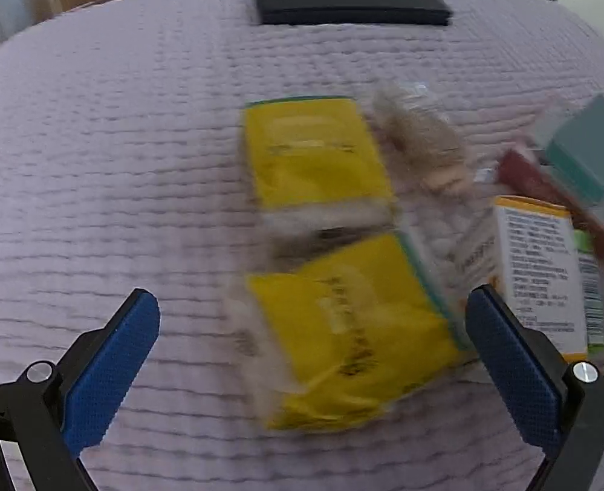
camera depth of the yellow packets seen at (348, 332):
108 millimetres
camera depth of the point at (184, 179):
169 millimetres
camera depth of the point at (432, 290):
116 millimetres
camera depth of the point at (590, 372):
62 millimetres
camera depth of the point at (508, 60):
234 millimetres
